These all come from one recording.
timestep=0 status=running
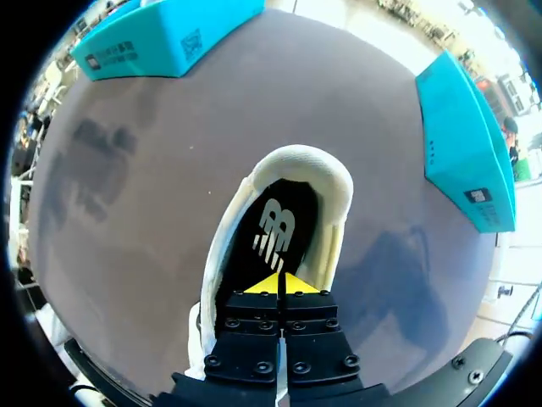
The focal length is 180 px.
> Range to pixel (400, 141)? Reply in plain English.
The distance between the lens and pixel (400, 141) is 0.220 m.
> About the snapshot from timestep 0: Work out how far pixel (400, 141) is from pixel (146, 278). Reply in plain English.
The segment joining pixel (400, 141) and pixel (146, 278) has a length of 0.397 m.
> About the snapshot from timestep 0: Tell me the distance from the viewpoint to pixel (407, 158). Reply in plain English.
The camera sees pixel (407, 158) at a depth of 0.219 m.
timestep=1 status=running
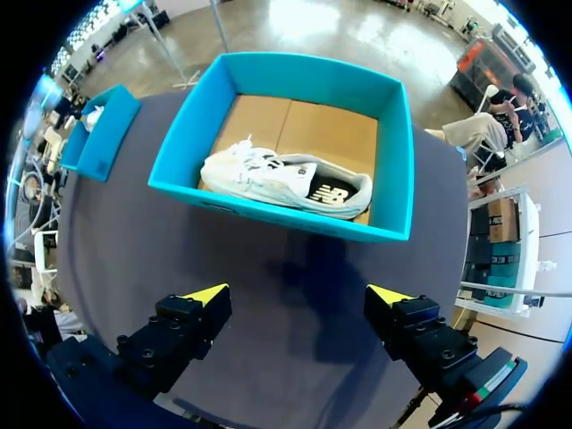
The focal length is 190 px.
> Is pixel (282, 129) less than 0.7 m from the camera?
yes
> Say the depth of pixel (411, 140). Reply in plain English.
The image puts pixel (411, 140) at a depth of 0.228 m.
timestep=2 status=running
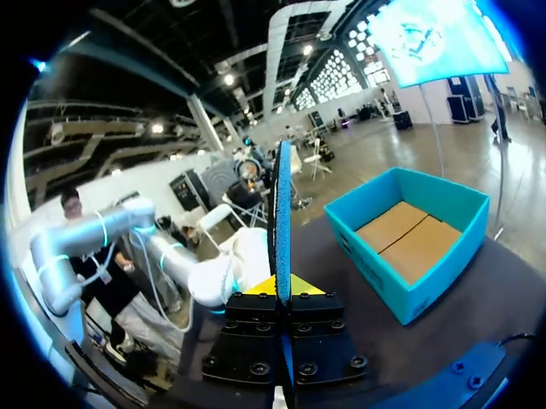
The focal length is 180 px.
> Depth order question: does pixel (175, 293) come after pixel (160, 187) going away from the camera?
no
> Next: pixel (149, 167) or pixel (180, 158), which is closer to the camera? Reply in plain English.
Comparing how far pixel (149, 167) and pixel (180, 158) are from the camera, the nearer is pixel (149, 167).
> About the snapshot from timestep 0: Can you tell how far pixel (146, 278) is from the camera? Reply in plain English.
The distance between the camera and pixel (146, 278) comes out to 0.154 m.
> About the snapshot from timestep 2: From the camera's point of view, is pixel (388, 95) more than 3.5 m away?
yes
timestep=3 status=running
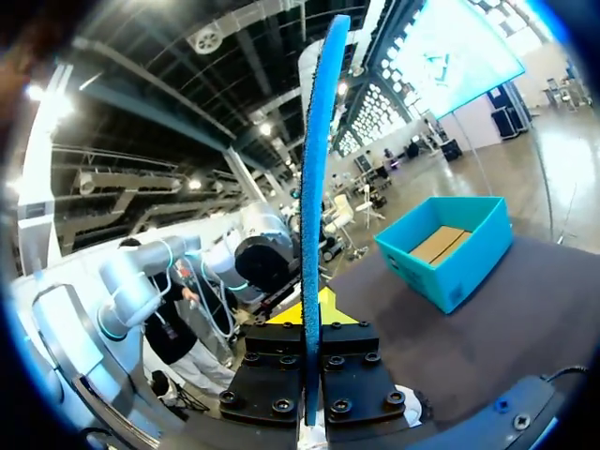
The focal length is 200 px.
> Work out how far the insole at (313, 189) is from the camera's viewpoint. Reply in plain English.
The depth of the insole at (313, 189) is 0.063 m.
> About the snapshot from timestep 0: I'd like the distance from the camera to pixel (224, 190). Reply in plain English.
The camera is separated from pixel (224, 190) by 0.177 m.
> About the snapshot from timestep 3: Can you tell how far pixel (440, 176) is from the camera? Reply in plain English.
The camera is separated from pixel (440, 176) by 3.922 m.
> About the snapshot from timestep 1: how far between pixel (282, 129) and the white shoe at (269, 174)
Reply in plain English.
The segment joining pixel (282, 129) and the white shoe at (269, 174) has a length of 0.175 m.
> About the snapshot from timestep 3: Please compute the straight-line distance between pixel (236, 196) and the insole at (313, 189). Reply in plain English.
A string stretched from pixel (236, 196) to the insole at (313, 189) would measure 7.788 m.
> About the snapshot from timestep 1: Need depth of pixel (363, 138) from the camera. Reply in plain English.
The distance between the camera and pixel (363, 138) comes out to 0.370 m.
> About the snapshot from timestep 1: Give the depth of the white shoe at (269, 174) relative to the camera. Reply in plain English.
The depth at the white shoe at (269, 174) is 0.253 m.
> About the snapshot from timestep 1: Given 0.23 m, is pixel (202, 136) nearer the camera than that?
no
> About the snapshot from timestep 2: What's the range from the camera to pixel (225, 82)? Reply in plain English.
The camera sees pixel (225, 82) at a depth of 4.628 m.
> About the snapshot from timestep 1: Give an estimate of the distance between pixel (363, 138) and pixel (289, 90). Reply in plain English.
In the real scene, pixel (363, 138) and pixel (289, 90) are separated by 0.199 m, point to point.
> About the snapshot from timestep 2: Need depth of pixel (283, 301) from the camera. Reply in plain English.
Along the camera's viewing axis, pixel (283, 301) is 0.088 m out.
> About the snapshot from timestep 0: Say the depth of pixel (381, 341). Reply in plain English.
The image puts pixel (381, 341) at a depth of 0.190 m.
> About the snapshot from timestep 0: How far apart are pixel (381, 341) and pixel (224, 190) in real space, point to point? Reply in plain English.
The vector from pixel (381, 341) to pixel (224, 190) has a length of 0.313 m.
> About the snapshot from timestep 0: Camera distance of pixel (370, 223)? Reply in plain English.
The depth at pixel (370, 223) is 0.198 m.
